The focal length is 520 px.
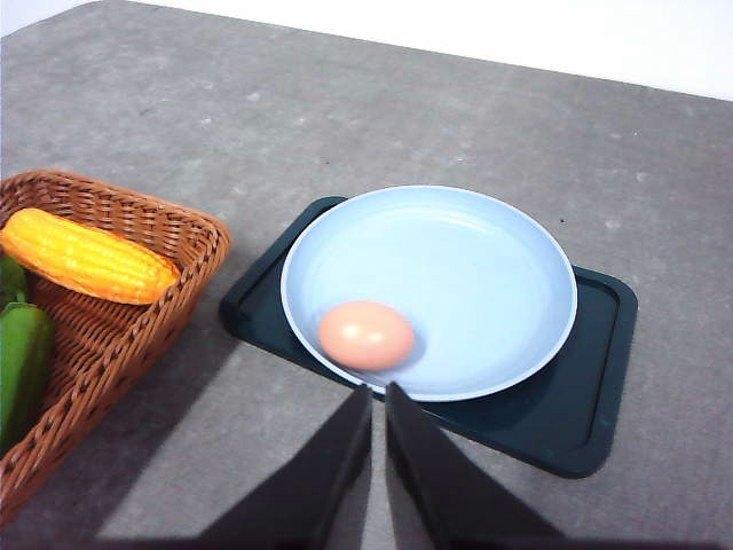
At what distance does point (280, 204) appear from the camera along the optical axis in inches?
18.17

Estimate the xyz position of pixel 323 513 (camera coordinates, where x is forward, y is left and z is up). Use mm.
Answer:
(70, 7, -32)

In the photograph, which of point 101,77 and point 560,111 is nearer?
point 560,111

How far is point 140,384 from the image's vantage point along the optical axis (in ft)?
1.087

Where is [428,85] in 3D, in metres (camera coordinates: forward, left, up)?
(0.622, -0.063, 0.226)

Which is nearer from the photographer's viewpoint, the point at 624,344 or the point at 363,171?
the point at 624,344

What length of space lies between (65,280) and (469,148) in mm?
372

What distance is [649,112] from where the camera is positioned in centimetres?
57.1

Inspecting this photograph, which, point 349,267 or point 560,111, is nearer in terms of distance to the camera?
point 349,267

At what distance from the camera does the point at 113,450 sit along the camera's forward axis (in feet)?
0.985

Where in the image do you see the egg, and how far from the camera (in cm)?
(368,334), 30.3 cm

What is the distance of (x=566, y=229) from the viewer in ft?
1.427

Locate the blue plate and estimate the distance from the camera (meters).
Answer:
(481,276), 0.380 meters

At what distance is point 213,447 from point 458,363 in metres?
0.156

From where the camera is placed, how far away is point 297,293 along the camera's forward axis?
1.164 ft

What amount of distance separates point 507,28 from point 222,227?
475 mm

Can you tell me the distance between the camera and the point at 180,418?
315mm

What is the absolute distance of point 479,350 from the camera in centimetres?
33.8

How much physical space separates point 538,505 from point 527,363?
7.7cm

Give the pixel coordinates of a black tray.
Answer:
(597, 389)
